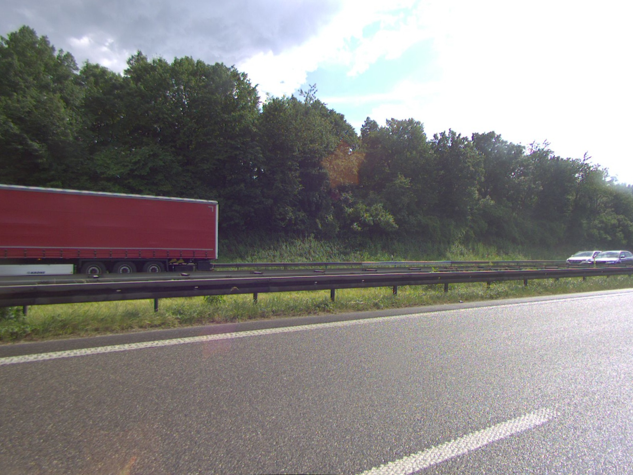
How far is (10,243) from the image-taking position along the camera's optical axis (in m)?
15.5

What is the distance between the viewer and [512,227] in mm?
60885

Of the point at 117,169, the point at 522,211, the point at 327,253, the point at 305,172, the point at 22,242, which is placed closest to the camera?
the point at 22,242

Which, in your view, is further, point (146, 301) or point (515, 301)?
point (515, 301)

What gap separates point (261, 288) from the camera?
7784 mm

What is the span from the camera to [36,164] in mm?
27203

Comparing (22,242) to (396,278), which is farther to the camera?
(22,242)

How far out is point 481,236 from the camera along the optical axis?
5761 centimetres

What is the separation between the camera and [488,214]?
5812cm

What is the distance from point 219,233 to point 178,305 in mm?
13634

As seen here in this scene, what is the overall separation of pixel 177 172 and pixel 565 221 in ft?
205

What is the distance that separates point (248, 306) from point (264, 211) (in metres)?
31.6

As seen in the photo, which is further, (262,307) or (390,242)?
(390,242)

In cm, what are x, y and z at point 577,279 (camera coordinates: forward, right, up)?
(1435, 929, -143)

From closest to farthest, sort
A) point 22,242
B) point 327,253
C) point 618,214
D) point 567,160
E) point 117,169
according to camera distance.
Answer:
point 22,242
point 117,169
point 327,253
point 567,160
point 618,214

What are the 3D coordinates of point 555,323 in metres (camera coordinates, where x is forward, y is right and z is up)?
(7.34, 4.36, -1.51)

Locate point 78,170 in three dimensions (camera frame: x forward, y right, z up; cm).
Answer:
(3025, -1905, 516)

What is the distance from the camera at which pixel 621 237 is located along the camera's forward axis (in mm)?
74396

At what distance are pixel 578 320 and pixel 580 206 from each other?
7391 centimetres

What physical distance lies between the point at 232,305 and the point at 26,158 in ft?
94.5

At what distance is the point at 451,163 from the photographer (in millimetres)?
53320

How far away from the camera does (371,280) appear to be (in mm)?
9461

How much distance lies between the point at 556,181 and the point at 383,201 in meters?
38.1
